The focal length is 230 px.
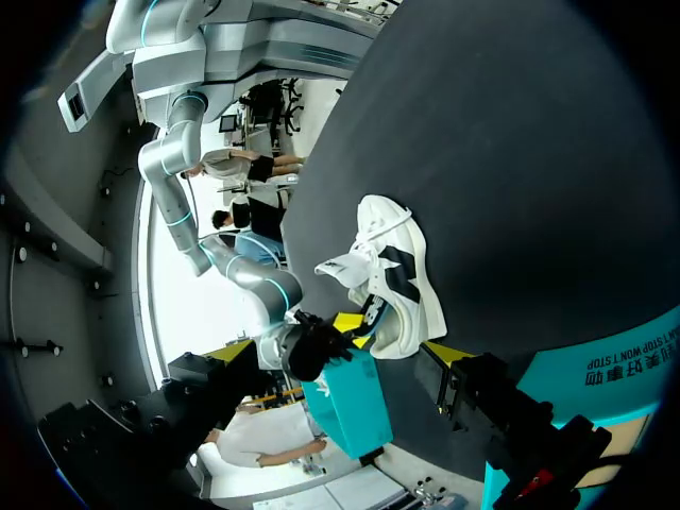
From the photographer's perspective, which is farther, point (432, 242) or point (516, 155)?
point (432, 242)

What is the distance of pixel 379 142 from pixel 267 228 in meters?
1.761

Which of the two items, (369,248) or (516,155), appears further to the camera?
(369,248)

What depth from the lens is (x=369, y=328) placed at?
1.019 ft

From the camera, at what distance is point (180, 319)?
8.504ft

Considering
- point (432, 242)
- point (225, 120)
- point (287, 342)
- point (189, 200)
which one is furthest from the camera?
point (225, 120)

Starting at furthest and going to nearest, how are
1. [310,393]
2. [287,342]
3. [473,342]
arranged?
[310,393]
[287,342]
[473,342]

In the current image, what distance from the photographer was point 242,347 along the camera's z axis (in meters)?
0.088

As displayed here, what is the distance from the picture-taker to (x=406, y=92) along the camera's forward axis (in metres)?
0.308

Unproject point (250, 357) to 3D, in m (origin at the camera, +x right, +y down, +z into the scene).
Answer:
(-0.041, 0.046, 0.093)

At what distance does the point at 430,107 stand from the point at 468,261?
0.249 metres

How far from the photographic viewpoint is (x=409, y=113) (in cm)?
31.8

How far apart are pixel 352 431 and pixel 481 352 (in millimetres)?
397

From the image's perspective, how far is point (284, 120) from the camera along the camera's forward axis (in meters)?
3.379

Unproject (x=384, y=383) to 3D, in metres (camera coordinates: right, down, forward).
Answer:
(0.119, 0.316, 0.510)

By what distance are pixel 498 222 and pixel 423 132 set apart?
0.190 m

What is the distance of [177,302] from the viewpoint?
2643 millimetres

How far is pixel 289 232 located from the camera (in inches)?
42.56

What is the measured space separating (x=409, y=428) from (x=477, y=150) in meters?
0.598

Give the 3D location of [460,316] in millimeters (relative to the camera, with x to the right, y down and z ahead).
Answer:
(187, 85, 299)

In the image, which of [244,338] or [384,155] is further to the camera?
[244,338]

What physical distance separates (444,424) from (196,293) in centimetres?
336.3

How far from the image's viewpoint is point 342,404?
18.43 inches
